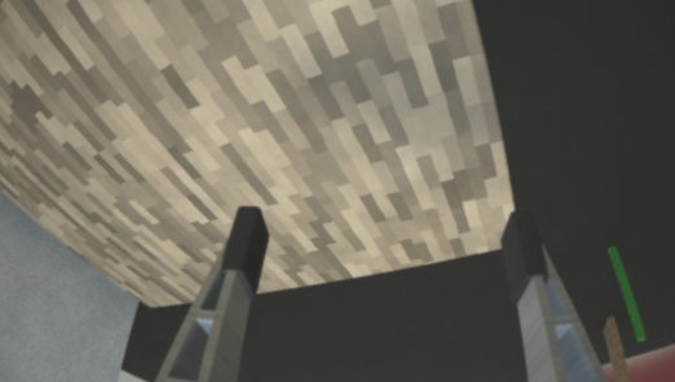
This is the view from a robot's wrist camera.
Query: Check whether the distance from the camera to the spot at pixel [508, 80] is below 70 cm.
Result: No.
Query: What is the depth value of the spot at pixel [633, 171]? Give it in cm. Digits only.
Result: 133.1
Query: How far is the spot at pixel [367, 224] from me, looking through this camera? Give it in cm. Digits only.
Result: 43.6
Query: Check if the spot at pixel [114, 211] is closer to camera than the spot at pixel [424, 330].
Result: Yes.
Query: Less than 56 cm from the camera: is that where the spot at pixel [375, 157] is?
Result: Yes.
